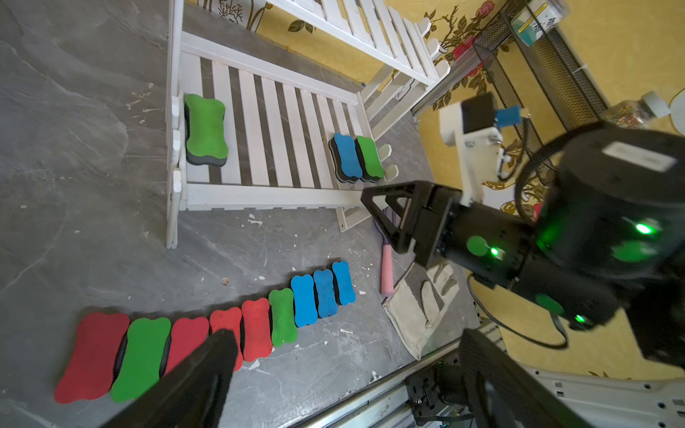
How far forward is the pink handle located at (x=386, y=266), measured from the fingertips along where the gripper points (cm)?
~33.9 cm
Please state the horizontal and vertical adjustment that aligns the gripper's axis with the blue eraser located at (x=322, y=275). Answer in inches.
1.5 in left; 7.7 in down
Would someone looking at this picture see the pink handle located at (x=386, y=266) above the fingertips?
Yes
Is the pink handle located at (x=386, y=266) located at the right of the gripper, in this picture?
Yes
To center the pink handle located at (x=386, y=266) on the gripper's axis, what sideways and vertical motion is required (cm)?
9.1 cm right; 24.8 cm down
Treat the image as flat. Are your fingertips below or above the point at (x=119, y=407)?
Above
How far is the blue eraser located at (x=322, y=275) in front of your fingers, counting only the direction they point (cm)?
~25.6 cm
